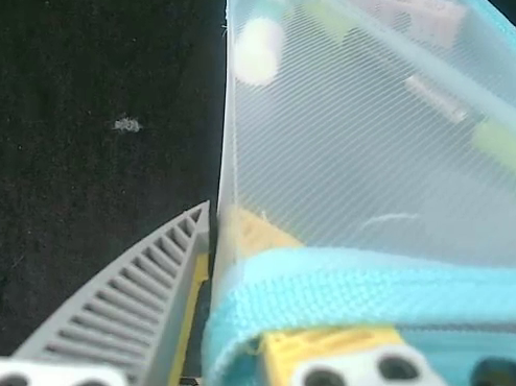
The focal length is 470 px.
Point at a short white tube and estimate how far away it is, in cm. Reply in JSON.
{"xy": [260, 49], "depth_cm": 24.0}
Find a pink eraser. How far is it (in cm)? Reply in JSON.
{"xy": [404, 9], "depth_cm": 24.9}
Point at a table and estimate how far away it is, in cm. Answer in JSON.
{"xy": [66, 61], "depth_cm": 26.1}
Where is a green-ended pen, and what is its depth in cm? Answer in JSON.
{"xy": [512, 154], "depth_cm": 22.1}
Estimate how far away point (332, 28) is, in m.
0.245
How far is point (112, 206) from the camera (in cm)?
26.7
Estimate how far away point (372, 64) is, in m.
0.241
